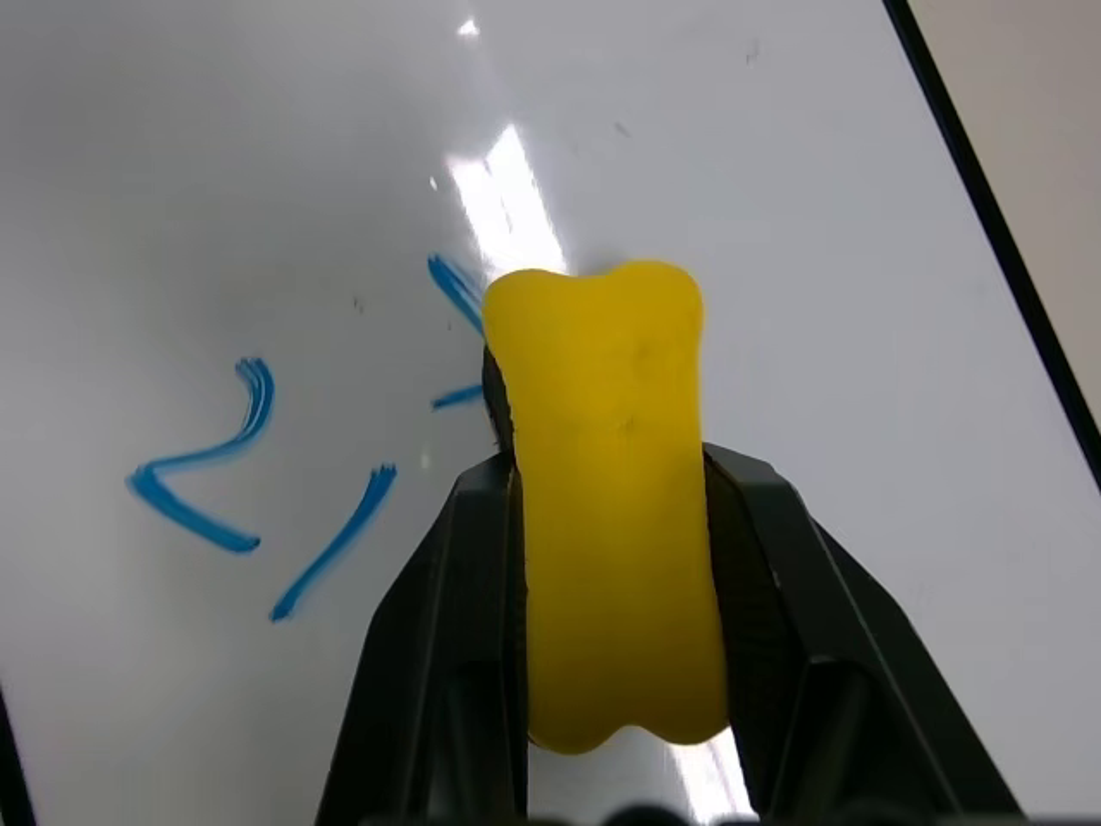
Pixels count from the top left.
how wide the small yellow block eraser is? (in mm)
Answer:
Around 23 mm.
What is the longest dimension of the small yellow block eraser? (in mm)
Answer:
Around 57 mm.
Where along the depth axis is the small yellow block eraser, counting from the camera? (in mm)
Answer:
Around 90 mm.
